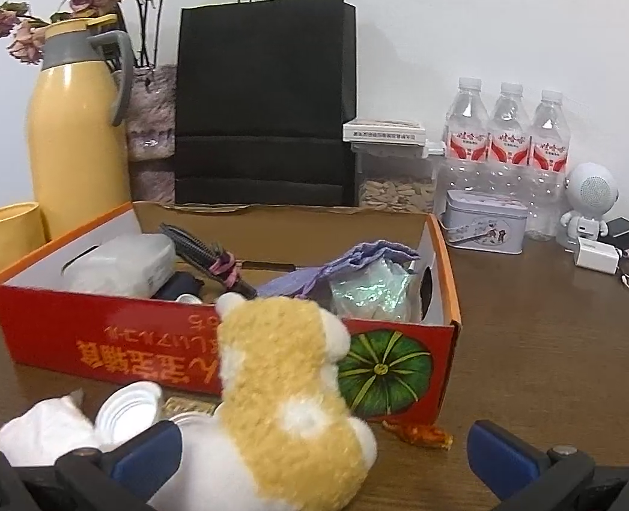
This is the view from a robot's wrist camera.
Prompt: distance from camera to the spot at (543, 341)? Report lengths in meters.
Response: 0.344 m

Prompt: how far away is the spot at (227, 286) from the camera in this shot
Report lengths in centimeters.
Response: 38.6 cm

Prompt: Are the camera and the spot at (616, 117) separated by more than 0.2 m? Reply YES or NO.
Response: YES

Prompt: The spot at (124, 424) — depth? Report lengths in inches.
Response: 8.8 in

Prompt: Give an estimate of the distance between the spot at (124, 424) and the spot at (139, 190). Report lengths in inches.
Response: 20.5 in

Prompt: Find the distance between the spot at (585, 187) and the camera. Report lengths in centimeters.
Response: 55.6 cm

